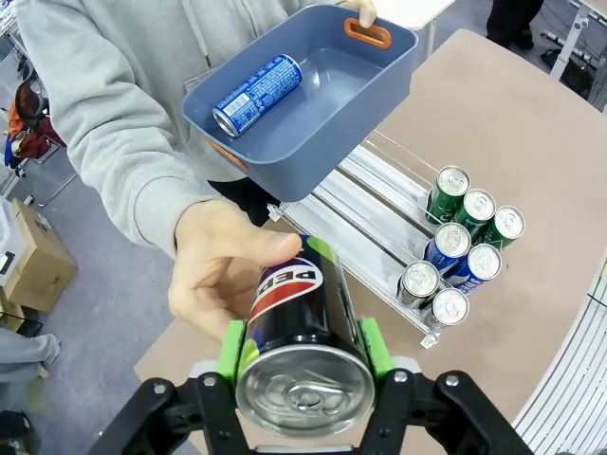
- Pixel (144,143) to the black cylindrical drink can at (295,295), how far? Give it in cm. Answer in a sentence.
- I get 28.1 cm.
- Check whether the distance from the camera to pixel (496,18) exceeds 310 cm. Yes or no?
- No.
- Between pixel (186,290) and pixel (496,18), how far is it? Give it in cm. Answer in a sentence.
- It's about 205.9 cm.
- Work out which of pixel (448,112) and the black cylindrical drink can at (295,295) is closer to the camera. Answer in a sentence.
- The nearer one is the black cylindrical drink can at (295,295).
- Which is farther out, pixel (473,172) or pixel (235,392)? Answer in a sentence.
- Pixel (473,172) sits farther back.
